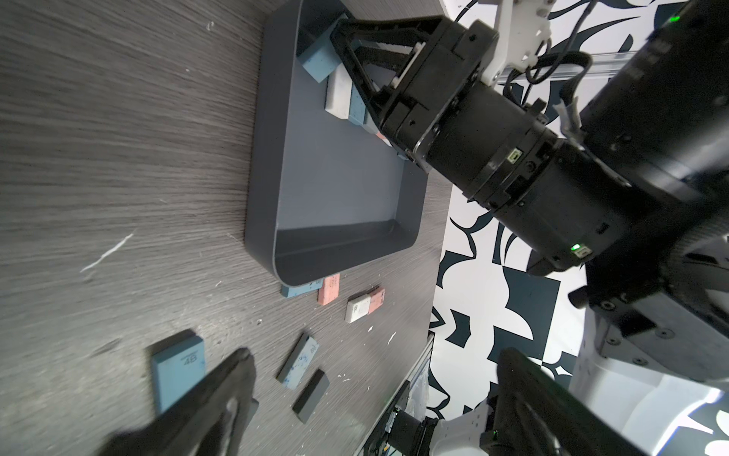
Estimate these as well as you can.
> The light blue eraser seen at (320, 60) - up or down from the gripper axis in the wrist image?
Up
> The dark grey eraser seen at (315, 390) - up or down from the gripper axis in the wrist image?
Down
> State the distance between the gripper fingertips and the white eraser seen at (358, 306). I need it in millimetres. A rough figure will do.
Approximately 248 mm
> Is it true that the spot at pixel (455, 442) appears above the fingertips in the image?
No
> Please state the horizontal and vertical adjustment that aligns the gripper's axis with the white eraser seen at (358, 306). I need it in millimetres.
Left 16 mm, down 160 mm
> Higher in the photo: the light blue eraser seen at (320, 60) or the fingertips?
The light blue eraser seen at (320, 60)
